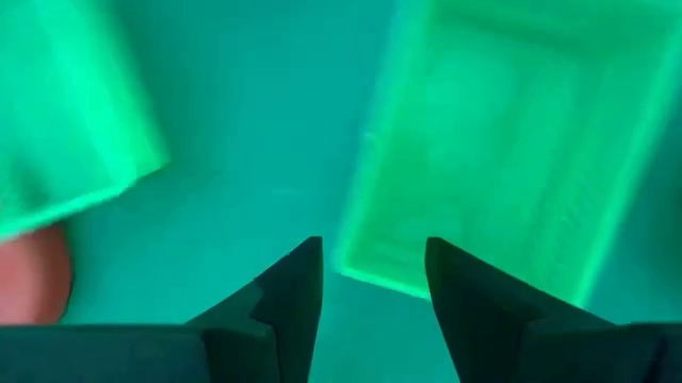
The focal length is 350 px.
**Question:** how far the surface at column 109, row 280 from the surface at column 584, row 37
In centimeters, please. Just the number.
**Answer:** 33.6

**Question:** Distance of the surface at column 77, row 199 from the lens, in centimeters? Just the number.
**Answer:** 23.1

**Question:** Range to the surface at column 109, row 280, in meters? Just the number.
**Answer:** 0.242

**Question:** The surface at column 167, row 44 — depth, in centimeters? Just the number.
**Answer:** 21.7

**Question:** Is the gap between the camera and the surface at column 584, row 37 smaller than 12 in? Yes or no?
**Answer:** Yes

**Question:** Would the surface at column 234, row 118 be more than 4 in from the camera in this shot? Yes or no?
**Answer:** Yes

